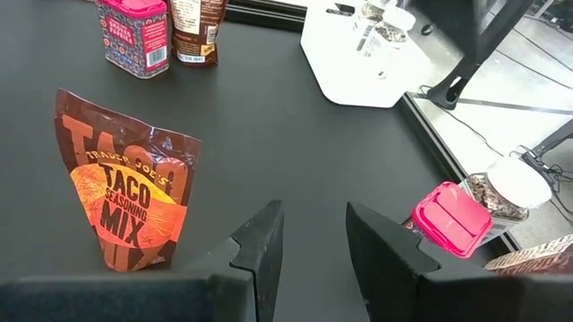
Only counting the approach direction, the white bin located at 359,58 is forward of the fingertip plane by 11.5 inches.
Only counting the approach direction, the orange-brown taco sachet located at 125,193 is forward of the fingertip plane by 2.4 inches.
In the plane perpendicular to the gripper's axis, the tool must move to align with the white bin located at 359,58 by 3.1 inches to the right and 1.9 inches up.
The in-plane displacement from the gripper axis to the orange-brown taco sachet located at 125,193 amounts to 4.3 inches to the left and 0.9 inches down.
